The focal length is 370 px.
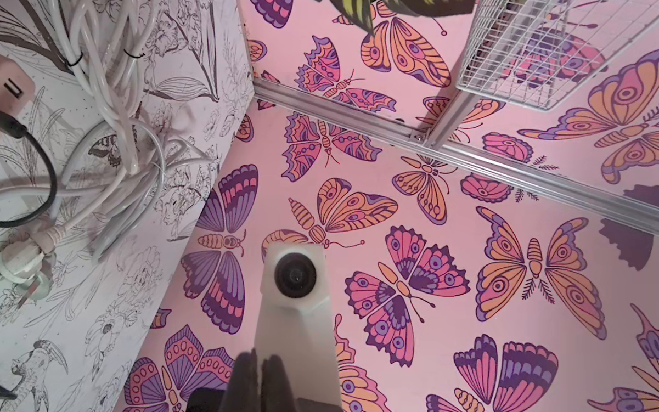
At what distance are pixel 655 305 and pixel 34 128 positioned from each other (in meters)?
0.993

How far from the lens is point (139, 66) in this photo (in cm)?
34.6

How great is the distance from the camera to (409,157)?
83.2 cm

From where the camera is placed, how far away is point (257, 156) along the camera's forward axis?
2.656 ft

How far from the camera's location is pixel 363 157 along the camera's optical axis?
32.48 inches

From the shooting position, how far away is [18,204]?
27.9cm

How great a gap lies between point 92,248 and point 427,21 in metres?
0.540

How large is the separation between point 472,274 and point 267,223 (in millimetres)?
407

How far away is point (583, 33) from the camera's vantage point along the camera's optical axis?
51.3 centimetres

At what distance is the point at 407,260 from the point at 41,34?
688 millimetres

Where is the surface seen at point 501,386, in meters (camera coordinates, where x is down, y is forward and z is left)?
(0.289, 0.744, -0.287)

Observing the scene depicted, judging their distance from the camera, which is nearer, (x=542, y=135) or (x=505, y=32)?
(x=505, y=32)

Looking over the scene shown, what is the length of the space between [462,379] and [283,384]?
2.424ft

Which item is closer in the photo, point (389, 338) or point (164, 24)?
point (164, 24)

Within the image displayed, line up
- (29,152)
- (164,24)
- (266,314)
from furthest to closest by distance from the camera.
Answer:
(164,24)
(29,152)
(266,314)

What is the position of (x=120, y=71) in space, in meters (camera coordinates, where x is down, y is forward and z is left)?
(-0.127, 0.333, 0.212)

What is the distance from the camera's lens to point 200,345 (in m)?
0.711

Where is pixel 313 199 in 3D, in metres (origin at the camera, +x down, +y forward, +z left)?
(-0.014, 0.795, 0.042)

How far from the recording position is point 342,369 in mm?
726

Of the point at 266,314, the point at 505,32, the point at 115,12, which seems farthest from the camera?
the point at 505,32

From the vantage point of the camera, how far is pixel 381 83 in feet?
2.342

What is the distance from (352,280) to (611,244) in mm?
490

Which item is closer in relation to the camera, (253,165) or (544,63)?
(544,63)
